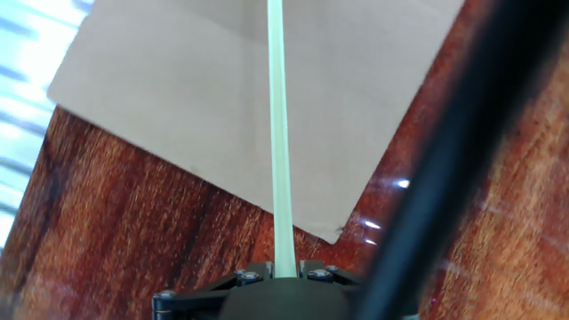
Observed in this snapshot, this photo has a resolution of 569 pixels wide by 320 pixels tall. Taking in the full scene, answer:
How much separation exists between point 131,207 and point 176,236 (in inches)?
1.90

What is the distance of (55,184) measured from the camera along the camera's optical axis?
1.191ft

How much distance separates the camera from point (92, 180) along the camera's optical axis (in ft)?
1.192

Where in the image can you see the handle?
(279, 133)

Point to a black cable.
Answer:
[445,160]

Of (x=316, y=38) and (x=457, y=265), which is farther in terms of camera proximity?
(x=457, y=265)

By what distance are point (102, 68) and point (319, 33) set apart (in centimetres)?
19.2

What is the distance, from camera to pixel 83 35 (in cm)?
34.9

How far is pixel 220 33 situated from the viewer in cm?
35.0

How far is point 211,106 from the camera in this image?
1.166 feet

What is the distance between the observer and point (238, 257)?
37.2cm

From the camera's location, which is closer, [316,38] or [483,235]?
[316,38]

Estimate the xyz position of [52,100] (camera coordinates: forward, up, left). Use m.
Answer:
(0.353, 0.057, 0.207)

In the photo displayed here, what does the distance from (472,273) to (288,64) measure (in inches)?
10.16

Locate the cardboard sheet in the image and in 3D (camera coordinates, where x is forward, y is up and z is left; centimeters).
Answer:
[178,80], at (35.3, 7.5, 9.6)

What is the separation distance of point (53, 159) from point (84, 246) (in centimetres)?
8.3

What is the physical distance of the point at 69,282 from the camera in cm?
37.2

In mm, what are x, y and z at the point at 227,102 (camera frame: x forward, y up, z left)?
(355, 56, 54)

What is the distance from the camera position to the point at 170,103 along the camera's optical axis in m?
0.355
